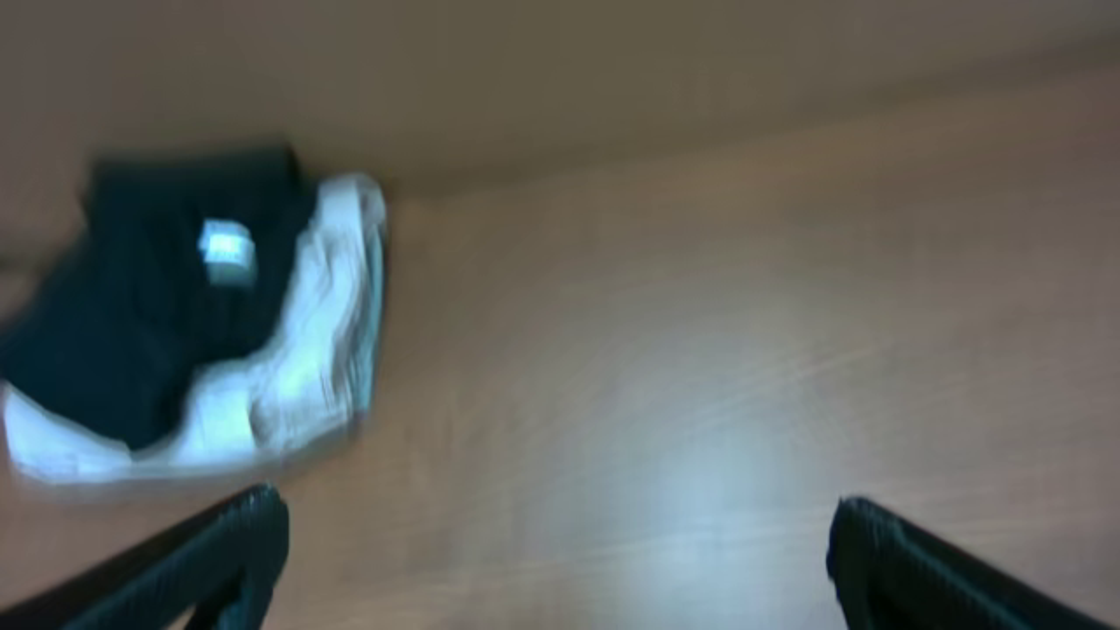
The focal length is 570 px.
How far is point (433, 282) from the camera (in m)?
0.550
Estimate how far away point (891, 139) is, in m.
0.573
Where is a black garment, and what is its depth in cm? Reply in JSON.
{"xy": [130, 321], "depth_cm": 39.9}
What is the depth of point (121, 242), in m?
0.428
